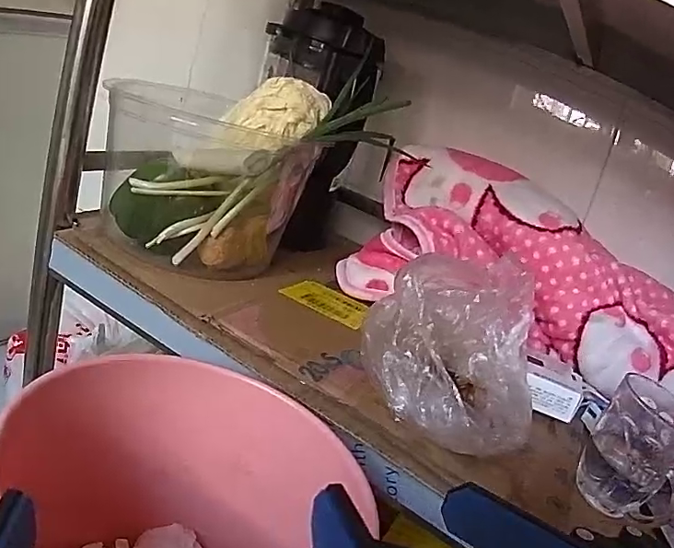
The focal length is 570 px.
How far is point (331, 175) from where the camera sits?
661 mm

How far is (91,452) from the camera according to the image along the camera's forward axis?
1.143 ft

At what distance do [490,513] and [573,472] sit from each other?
1.048 feet

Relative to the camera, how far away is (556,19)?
24.88 inches

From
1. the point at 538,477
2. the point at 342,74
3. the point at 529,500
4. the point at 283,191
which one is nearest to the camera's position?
the point at 529,500

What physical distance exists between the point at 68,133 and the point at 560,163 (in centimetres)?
57.4

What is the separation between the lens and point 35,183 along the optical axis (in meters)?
1.00

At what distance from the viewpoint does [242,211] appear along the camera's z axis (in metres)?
0.51

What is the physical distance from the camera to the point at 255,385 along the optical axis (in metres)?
0.39

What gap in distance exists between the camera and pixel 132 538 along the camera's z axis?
1.306 feet

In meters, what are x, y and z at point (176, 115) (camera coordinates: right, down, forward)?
(-0.130, -0.138, 0.461)

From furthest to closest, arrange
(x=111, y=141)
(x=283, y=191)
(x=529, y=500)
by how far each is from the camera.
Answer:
1. (x=283, y=191)
2. (x=111, y=141)
3. (x=529, y=500)

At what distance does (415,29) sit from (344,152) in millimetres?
252

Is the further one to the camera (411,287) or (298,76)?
(298,76)

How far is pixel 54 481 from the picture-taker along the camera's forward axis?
0.32 m

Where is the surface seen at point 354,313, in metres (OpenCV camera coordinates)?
(0.017, 0.039, 0.566)

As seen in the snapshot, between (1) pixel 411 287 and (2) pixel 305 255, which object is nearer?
(1) pixel 411 287

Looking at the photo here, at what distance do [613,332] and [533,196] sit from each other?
180 mm

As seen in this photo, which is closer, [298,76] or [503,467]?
[503,467]

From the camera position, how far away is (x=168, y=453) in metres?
0.39

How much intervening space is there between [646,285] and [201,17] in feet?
2.58

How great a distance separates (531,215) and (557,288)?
0.09 metres

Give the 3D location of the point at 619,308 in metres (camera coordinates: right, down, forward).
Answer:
(0.325, 0.026, 0.590)
